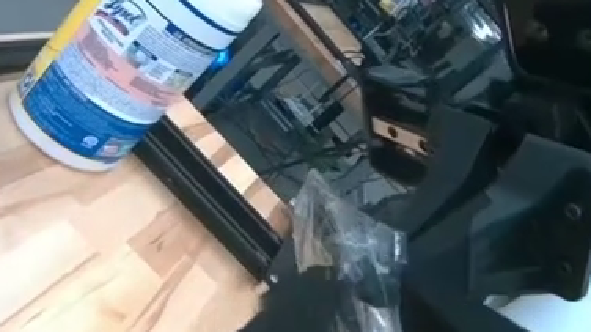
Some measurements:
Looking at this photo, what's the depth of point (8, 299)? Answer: It's about 326 millimetres away.
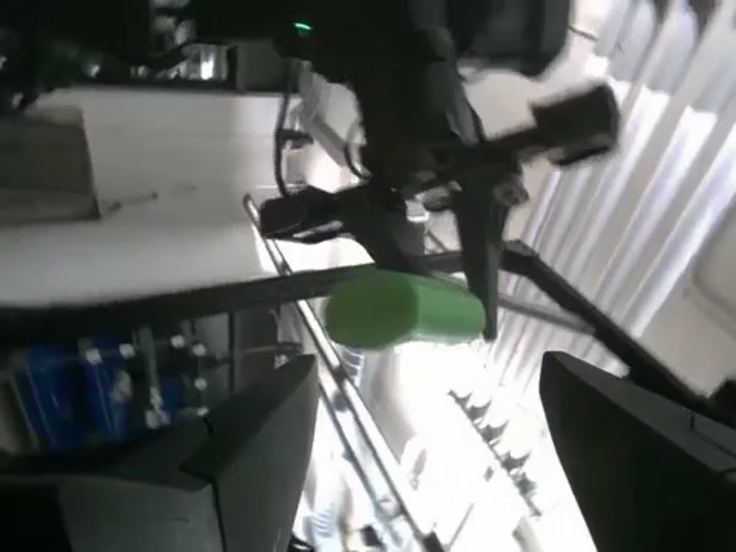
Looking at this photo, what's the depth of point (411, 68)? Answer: It's about 239 millimetres away.
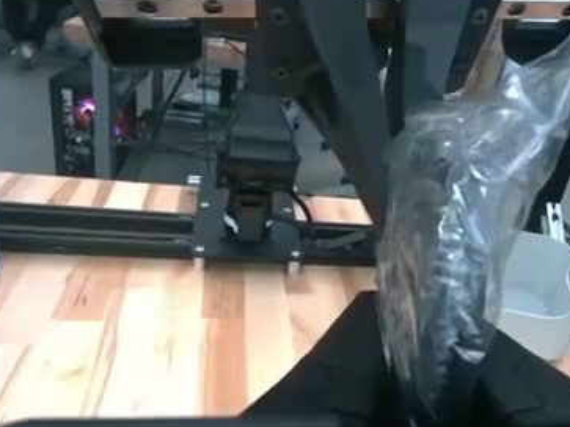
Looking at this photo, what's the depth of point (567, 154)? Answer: It's about 578 millimetres away.
